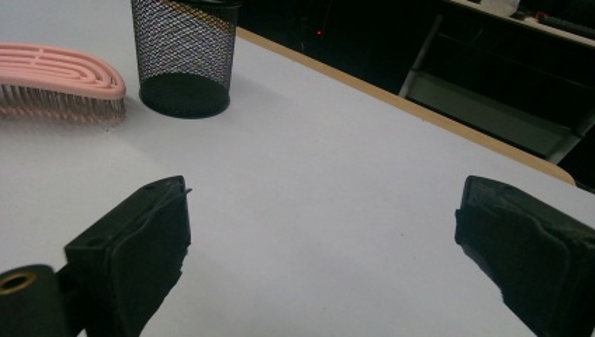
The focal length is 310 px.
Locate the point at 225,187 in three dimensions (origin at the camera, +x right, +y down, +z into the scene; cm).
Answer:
(-5.1, 1.3, 21.8)

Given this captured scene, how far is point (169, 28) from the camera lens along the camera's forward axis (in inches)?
8.80

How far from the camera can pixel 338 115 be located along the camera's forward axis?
34.4 centimetres

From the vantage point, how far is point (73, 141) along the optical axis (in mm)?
218

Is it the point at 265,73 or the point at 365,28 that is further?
the point at 365,28

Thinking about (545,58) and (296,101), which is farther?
(545,58)

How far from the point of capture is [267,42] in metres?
0.542

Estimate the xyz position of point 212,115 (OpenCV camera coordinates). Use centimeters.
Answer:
(-7.8, -4.9, 28.4)

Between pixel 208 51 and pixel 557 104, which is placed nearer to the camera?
pixel 208 51

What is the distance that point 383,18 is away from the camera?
1.565 m

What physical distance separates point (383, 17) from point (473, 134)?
4.444 ft

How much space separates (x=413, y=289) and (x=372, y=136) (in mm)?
175

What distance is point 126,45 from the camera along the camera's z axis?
35.9 cm

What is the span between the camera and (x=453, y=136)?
368mm

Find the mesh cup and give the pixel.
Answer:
(184, 56)

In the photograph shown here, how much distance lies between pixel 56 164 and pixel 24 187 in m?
0.023

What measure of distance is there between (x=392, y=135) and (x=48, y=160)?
0.305m

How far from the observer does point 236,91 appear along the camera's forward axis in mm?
332
